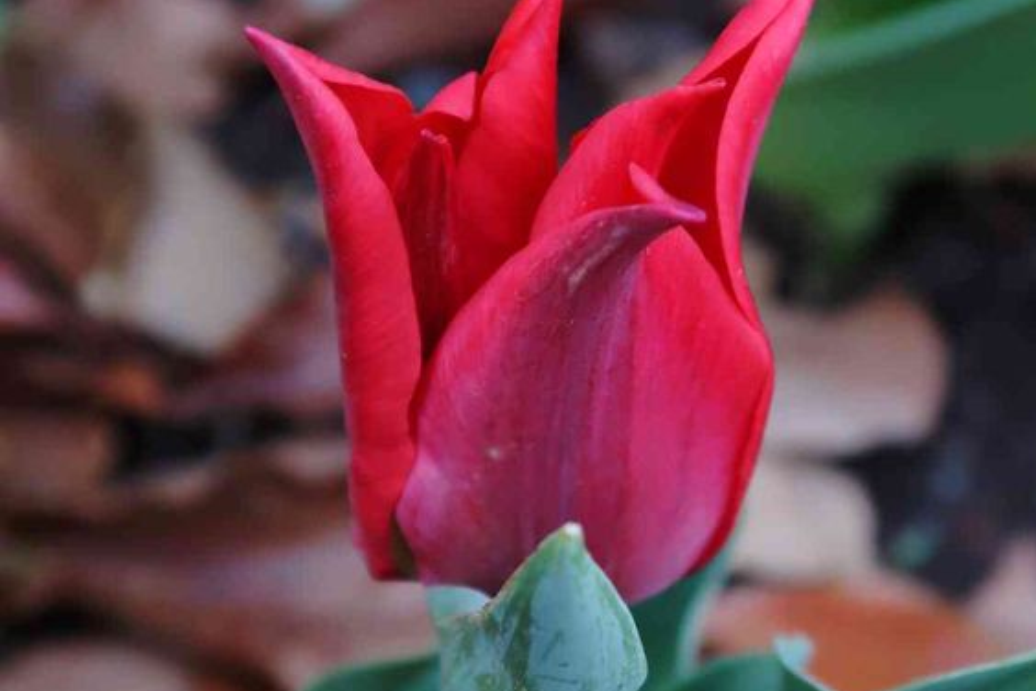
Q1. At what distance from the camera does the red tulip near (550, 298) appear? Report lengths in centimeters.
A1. Around 21 centimeters

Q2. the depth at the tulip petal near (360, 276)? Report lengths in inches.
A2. Around 8 inches

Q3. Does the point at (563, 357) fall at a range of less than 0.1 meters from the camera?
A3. No

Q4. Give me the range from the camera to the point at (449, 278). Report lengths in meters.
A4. Around 0.23 meters

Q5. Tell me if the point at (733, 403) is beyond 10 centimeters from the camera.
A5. Yes

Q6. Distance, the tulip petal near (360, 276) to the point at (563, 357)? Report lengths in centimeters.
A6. Around 2 centimeters

